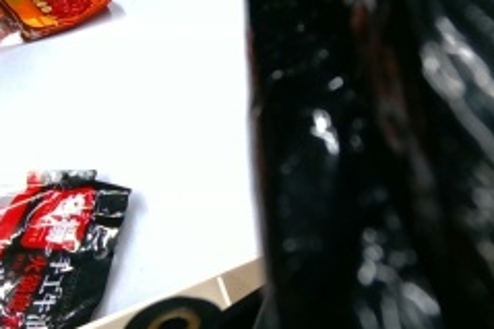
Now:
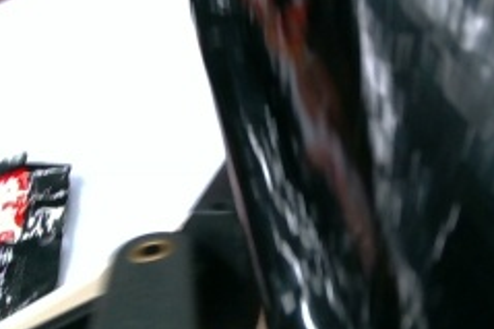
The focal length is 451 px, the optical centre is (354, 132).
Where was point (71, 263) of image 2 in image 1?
[118, 282]
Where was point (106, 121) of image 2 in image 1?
[167, 150]
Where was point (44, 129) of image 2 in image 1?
[113, 149]
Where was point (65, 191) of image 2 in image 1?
[121, 213]
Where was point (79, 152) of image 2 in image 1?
[139, 176]
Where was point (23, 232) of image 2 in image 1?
[82, 245]
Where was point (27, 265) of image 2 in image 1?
[81, 277]
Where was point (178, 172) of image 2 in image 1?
[222, 211]
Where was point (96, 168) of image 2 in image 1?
[151, 194]
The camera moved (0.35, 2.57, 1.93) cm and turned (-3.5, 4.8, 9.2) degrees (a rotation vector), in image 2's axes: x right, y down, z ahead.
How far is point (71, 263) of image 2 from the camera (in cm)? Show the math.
Match in image 1: (118, 282)
Lens distortion: small
Corrected for the turn = (118, 282) rotated by (3.5, -4.8, -9.2) degrees = (100, 298)
Parallax in y = 298 - 263 = 35 px
Pixels from centre = 298 - 132 = 166 px
Depth = (focal length * move down - pixels from centre * move ahead) / parallax = (451 * 2.57 - 166 * 1.93) / 35 = (1159.07 - 320.38) / 35 = 838.69 / 35 = 24.0 cm
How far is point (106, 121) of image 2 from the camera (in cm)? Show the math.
Match in image 1: (167, 150)
Lens distortion: small
Corrected for the turn = (167, 150) rotated by (3.5, -4.8, -9.2) degrees = (125, 157)
Parallax in y = 157 - 121 = 36 px
Pixels from centre = 157 - 132 = 25 px
Depth = (focal length * move down - pixels from centre * move ahead) / parallax = (451 * 2.57 - 25 * 1.93) / 36 = (1159.07 - 48.25) / 36 = 1110.82 / 36 = 30.9 cm
